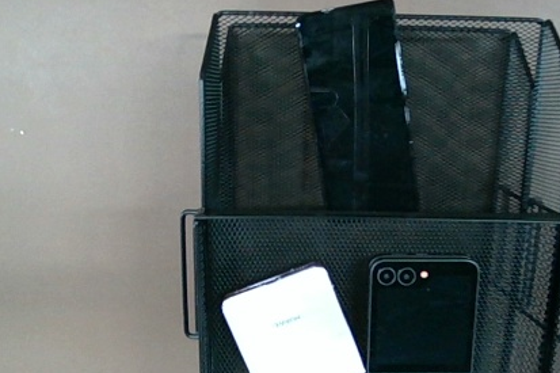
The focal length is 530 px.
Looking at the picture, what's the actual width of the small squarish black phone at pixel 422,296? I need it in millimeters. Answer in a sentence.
Side to side, the width of the small squarish black phone at pixel 422,296 is about 70 millimeters.

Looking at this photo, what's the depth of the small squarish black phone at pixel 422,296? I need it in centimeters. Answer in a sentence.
In camera coordinates, the small squarish black phone at pixel 422,296 has a depth of 34.5 centimeters.

